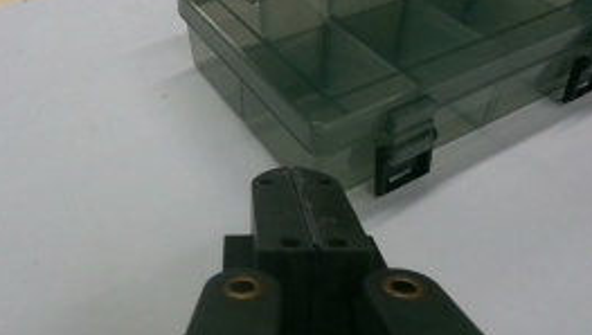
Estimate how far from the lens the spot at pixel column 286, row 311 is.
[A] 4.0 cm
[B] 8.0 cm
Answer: [B] 8.0 cm
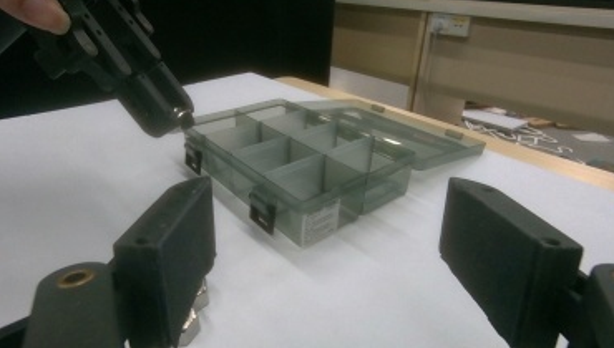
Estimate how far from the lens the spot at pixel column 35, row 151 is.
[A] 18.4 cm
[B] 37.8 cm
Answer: [B] 37.8 cm
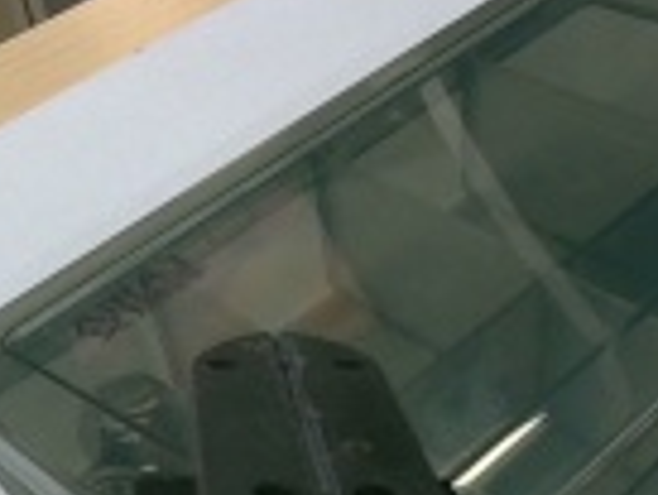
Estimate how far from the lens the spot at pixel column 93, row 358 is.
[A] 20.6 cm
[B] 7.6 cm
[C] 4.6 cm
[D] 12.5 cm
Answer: [A] 20.6 cm
